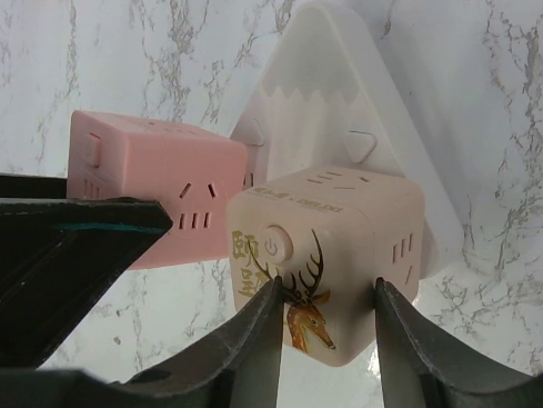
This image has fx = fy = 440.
If you guide a person sharing the camera's view toward the pink socket block at x=176, y=163 by clock directions, with 12 straight ahead, is it closer to 3 o'clock or 9 o'clock?

9 o'clock

Zoomed in at the top of this image and scrolling down, which of the pink socket block at x=176, y=163 or the deer-printed block at x=331, y=229 comes into view first?

the pink socket block

Along the image's horizontal, which way should someone push the deer-printed block at x=331, y=229 to move it toward the pink socket block at x=176, y=163, right or left?

left

